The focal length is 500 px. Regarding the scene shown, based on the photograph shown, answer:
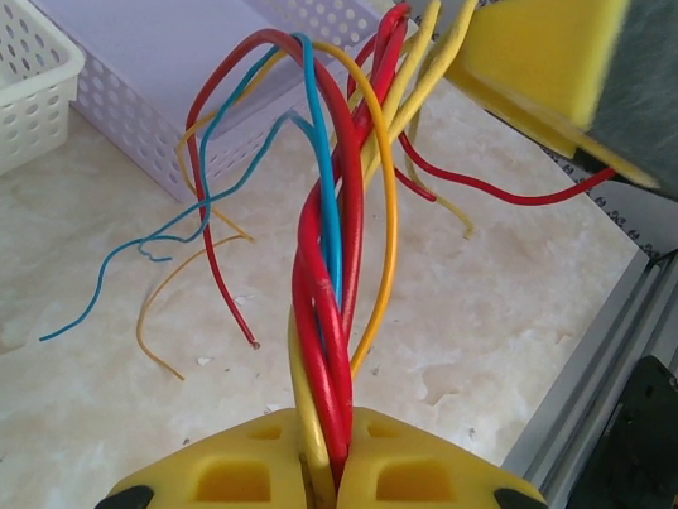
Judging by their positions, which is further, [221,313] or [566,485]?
[566,485]

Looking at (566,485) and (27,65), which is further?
(566,485)

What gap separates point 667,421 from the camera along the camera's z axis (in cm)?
39.6

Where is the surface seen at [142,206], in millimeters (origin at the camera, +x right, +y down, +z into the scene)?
(-143, -35, 355)

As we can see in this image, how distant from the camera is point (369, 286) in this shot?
0.403m

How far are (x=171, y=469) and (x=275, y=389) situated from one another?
10.69 inches

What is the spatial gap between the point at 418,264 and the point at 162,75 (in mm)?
276

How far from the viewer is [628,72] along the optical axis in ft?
0.358

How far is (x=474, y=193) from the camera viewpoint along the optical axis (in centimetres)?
51.6

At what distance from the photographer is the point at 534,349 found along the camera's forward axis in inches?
17.48

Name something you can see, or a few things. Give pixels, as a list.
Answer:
- twisted cables [333, 250]

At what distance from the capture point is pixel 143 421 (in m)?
0.288

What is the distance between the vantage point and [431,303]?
42.1cm

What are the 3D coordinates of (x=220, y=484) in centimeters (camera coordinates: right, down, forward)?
(-1.7, 3.3, 7.1)

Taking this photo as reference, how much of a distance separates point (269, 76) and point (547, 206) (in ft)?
1.085

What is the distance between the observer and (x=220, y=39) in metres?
0.471

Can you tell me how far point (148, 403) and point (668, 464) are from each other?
385mm

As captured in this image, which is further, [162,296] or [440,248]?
[440,248]
